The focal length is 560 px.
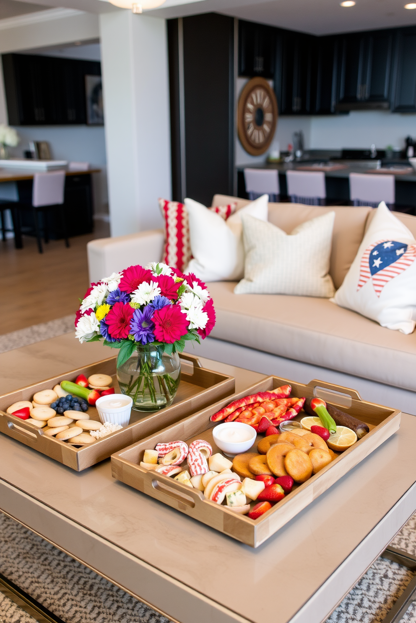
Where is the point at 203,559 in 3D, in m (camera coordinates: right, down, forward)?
(-0.01, 0.46, 1.04)

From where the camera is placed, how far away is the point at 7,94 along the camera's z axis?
24.4 feet

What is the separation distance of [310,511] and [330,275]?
175 cm

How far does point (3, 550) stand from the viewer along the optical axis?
68.9 inches

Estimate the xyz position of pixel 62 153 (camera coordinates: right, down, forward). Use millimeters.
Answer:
(-2179, -2374, 8383)

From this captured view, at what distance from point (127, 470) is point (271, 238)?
1.66m

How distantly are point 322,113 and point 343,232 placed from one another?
4444 millimetres

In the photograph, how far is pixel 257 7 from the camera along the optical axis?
4.81 m

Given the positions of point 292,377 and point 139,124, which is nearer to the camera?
point 292,377

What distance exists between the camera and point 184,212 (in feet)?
10.0

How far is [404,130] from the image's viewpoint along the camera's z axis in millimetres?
6586

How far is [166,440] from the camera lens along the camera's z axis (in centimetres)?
140

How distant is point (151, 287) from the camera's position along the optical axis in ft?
4.84

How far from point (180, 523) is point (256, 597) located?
25cm

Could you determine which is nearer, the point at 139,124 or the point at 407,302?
the point at 407,302

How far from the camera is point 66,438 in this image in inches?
55.9

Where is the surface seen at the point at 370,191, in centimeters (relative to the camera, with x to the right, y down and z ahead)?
(123, -91, 425)

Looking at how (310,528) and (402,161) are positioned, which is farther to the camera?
(402,161)

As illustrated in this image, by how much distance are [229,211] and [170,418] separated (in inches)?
70.7

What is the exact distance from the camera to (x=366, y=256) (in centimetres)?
238

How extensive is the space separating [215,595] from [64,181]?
19.6 feet

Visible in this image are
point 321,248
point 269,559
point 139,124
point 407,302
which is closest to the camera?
point 269,559

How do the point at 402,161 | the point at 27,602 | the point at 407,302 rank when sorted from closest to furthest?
the point at 27,602, the point at 407,302, the point at 402,161
